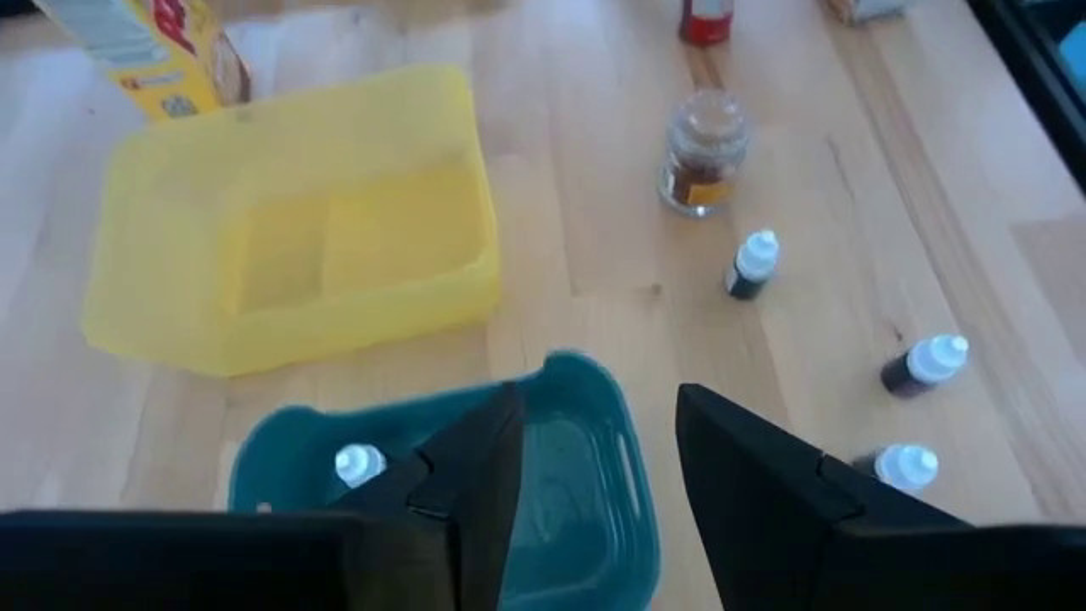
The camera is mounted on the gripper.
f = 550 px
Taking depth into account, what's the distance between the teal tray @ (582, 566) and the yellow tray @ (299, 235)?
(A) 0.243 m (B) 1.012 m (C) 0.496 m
(A)
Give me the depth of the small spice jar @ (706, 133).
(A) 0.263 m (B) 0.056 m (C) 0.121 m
(A)
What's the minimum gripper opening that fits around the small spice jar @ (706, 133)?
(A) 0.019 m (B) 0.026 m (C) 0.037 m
(C)
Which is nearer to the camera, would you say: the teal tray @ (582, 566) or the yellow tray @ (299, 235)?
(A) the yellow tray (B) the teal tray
(B)
